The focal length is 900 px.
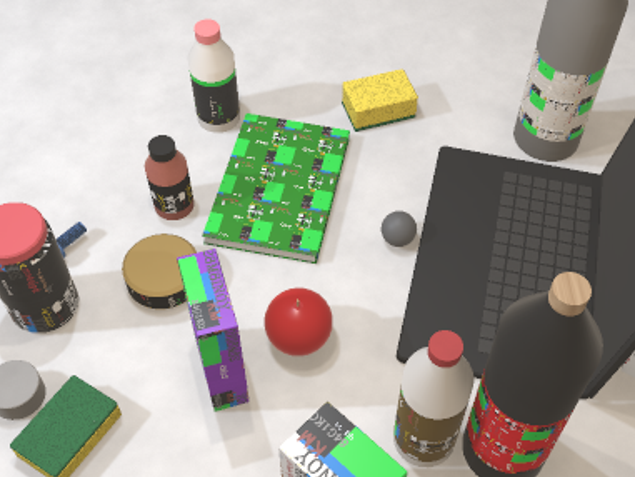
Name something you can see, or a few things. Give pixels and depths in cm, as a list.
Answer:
- book (277, 189): 110.2 cm
- ball (399, 229): 104.0 cm
- bottle (214, 79): 110.0 cm

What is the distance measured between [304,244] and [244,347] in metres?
0.144

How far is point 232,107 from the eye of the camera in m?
1.154

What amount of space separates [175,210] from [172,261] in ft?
0.278

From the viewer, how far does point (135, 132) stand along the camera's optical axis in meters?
1.178

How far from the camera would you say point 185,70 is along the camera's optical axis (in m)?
1.243

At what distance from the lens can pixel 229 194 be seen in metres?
1.098

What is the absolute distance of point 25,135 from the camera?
117.4 centimetres

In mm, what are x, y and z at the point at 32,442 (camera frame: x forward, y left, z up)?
(904, 280, -201)

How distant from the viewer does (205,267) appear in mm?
862

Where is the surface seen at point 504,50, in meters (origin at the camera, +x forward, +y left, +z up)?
(1.269, -0.267, 0.269)

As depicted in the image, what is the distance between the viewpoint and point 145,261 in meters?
1.020

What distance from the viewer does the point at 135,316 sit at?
1.020 m
